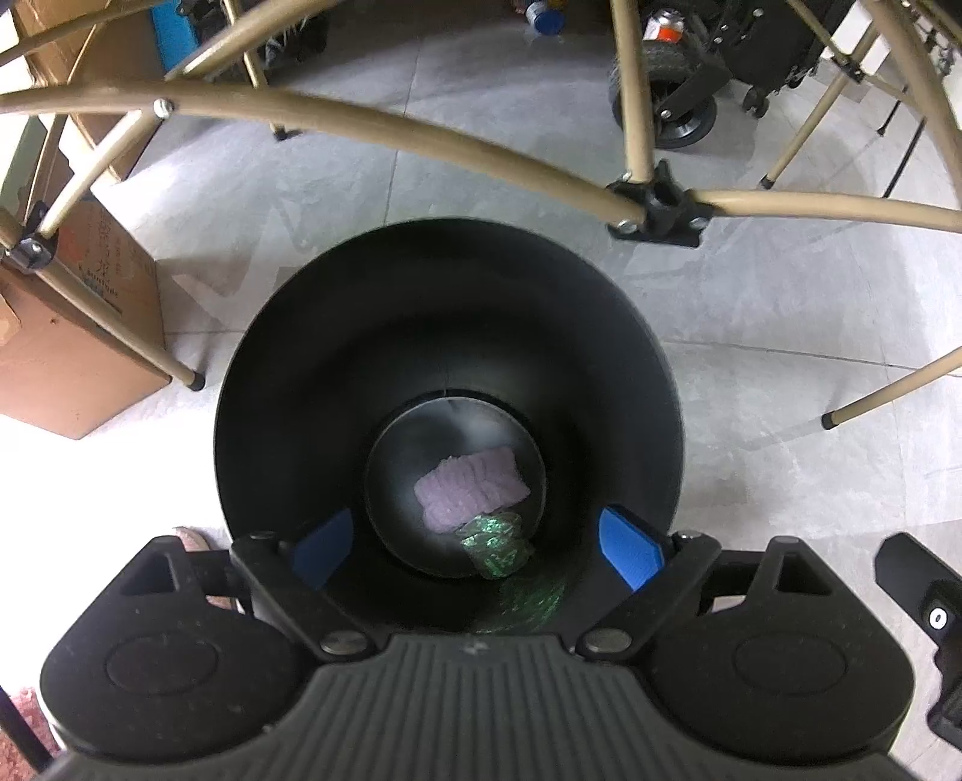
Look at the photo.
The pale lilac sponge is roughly 5.8 centimeters across.
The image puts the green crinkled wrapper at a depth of 37.9 centimeters.
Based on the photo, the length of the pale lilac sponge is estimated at 9.5 centimeters.
